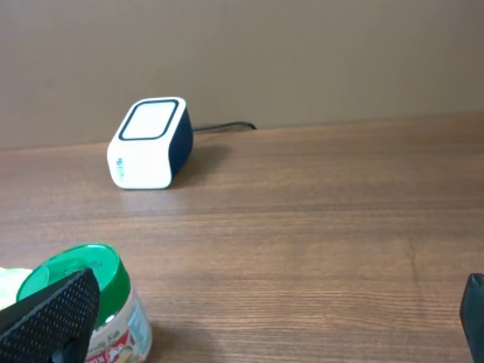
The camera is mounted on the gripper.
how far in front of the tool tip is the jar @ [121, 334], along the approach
Still 9.7 cm.
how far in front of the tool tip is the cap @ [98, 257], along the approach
Still 13.2 cm.
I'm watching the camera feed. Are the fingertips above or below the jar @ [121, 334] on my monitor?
In the 2D image, the fingertips are above the jar @ [121, 334].
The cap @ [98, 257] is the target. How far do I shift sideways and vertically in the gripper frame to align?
The gripper should go 12.6 cm to the left and 10.2 cm down.
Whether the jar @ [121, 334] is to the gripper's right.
no
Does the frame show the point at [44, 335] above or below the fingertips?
In the frame, the point at [44, 335] is below the fingertips.
